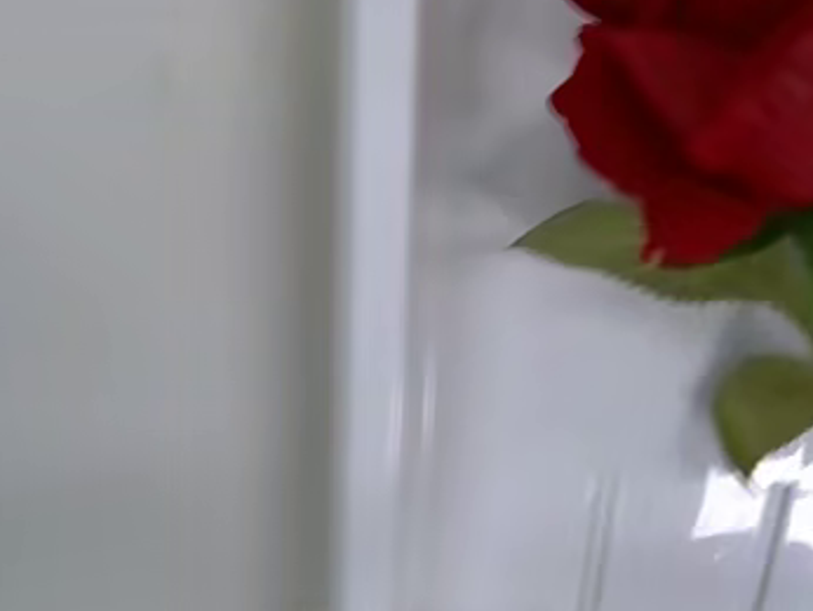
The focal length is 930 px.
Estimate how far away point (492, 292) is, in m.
0.24
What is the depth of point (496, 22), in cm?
21.7
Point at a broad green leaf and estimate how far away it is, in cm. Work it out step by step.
Position in the image: (760, 407)
Edge pixels: (744, 362), (796, 438)
Span in pixels = √((796 − 744)² + (438 − 362)²) = 92 px
Physical span ≈ 2.4 cm
Depth = focal length × physical span ÷ span in pixels = 930 × 2.4 ÷ 92 = 24.3 cm
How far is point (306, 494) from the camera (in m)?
0.27
